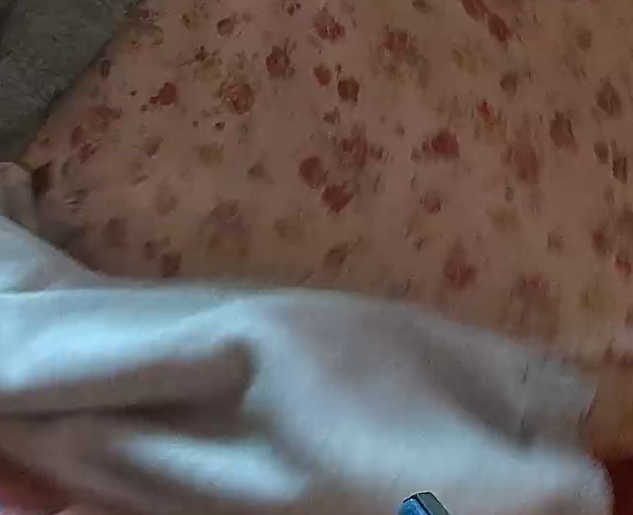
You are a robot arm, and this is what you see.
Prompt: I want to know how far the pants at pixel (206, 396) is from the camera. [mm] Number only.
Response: 230

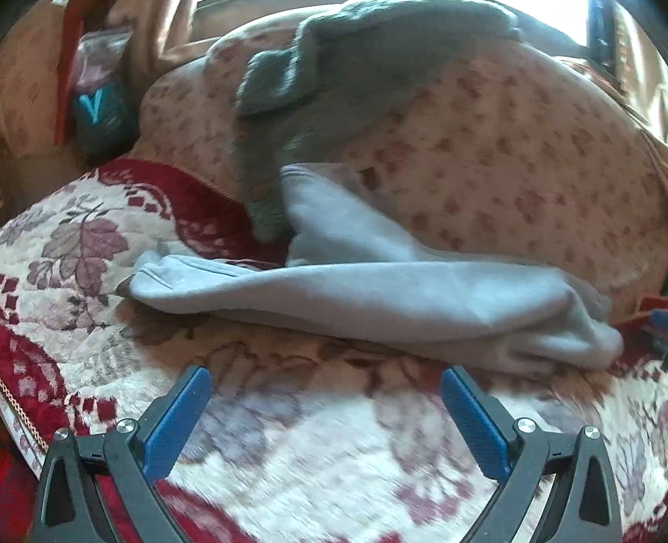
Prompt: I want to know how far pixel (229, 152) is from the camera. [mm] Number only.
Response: 454

